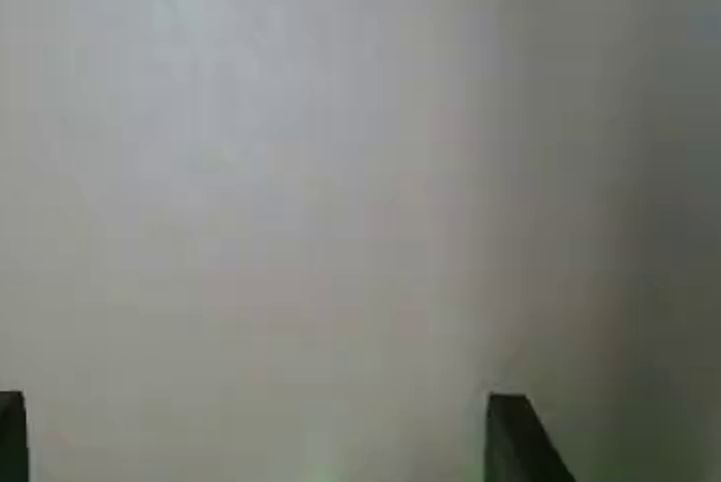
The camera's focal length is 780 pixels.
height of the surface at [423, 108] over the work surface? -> Its height is 0.0 cm.
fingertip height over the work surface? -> The tips are 35.9 cm up.
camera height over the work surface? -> It's 47.7 cm up.
